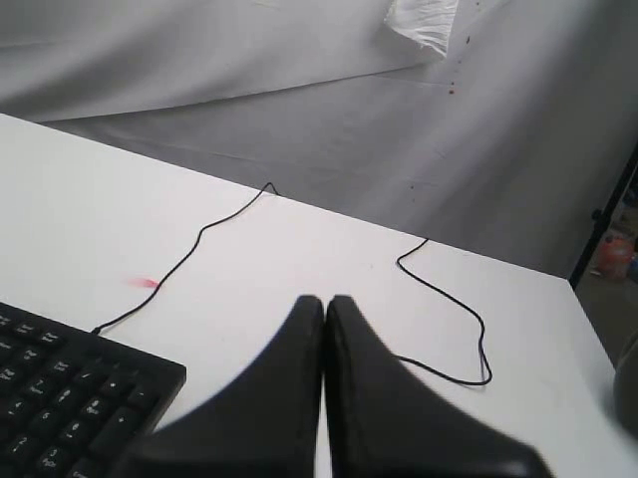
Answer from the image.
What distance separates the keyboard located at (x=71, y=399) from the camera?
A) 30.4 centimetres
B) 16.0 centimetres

A)

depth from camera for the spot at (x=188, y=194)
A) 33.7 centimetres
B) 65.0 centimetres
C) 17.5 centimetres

B)

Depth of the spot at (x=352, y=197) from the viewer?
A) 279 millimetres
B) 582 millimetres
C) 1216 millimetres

C)

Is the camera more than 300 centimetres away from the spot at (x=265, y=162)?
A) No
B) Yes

A)

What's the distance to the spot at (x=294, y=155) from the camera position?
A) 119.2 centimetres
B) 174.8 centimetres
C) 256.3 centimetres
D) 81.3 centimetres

A)

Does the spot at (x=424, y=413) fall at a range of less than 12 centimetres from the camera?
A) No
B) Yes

B)

